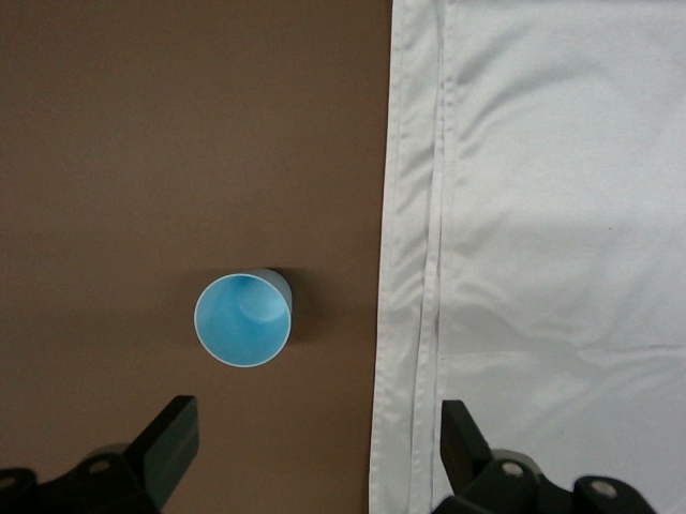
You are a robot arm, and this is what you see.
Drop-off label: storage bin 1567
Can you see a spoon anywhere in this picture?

No, no spoon.

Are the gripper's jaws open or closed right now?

They are open.

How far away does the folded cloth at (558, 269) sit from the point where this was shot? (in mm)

401 millimeters.

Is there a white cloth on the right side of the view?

Yes, there is.

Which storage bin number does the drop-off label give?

The label gives storage bin 1567.

